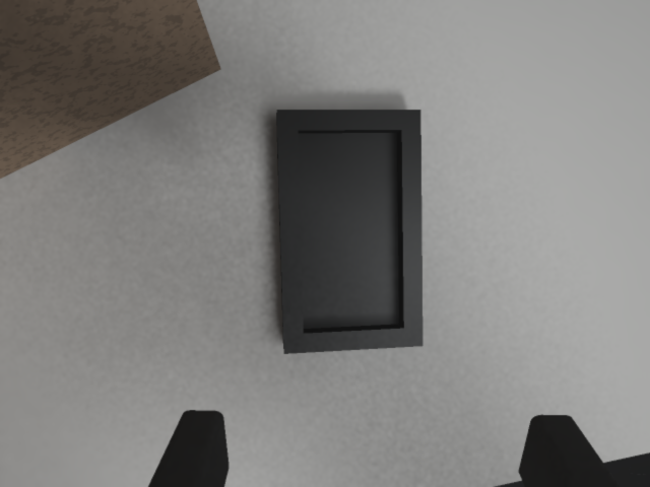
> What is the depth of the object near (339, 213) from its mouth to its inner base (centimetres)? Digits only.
0.8
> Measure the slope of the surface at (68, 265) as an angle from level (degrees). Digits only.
0
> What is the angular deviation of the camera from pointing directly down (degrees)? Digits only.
8
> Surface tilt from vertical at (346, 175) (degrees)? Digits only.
90
